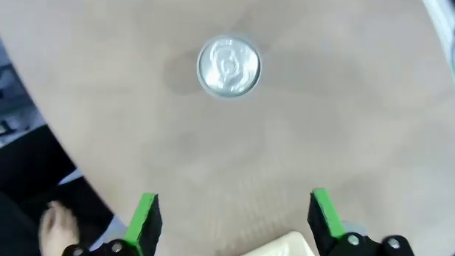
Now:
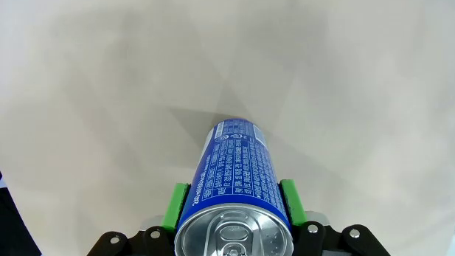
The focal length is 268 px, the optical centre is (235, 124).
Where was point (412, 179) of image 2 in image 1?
[375, 38]
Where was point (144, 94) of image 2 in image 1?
[163, 51]
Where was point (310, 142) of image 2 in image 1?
[278, 37]
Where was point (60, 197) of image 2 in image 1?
[129, 155]
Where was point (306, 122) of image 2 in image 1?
[268, 25]
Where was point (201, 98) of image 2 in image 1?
[197, 38]
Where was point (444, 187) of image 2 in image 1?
[411, 38]
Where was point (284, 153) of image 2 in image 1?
[264, 51]
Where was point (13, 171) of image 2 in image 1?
[87, 156]
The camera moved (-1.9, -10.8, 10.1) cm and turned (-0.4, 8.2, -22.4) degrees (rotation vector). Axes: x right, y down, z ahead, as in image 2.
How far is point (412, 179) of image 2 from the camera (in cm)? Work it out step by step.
In image 1: (375, 38)
Lens distortion: too large to triangulate
Depth by eye ≈ 24.8 cm
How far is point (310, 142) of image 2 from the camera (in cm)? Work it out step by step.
In image 1: (278, 37)
Lens distortion: small
With the camera's turn undone = (278, 37) rotated by (0.4, -8.2, 22.4) degrees = (270, 52)
Shift in y = 52 − 142 = -90 px
Pixels from centre = 52 − 124 = -72 px
Depth = (focal length × move down − pixels from centre × move ahead) ÷ shift = (268 × (-10.8) − (-72) × 10.1) ÷ (-90) = (-2894.4 − (-727.2)) ÷ (-90) = -2167.2 ÷ (-90) = 24.1 cm
